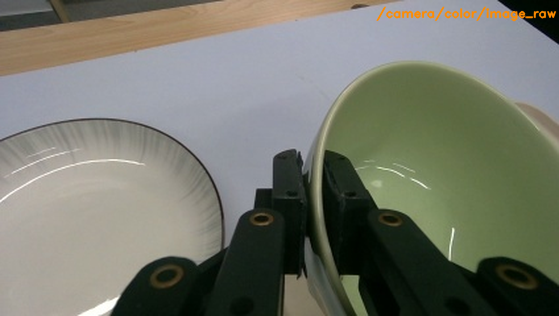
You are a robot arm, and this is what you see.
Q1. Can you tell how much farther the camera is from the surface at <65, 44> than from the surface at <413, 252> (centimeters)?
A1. 25.2 centimetres.

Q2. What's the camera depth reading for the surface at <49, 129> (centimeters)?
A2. 19.9 centimetres.

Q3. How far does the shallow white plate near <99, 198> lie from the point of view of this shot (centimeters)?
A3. 20.3 centimetres.

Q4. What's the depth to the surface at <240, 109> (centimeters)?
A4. 27.6 centimetres.

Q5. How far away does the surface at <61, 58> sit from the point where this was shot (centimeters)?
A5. 30.0 centimetres.

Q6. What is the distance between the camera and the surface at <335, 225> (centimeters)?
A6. 7.8 centimetres.

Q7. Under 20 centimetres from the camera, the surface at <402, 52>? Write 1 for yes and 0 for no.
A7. 0

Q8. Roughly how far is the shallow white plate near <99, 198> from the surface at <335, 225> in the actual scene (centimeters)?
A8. 19.1 centimetres.

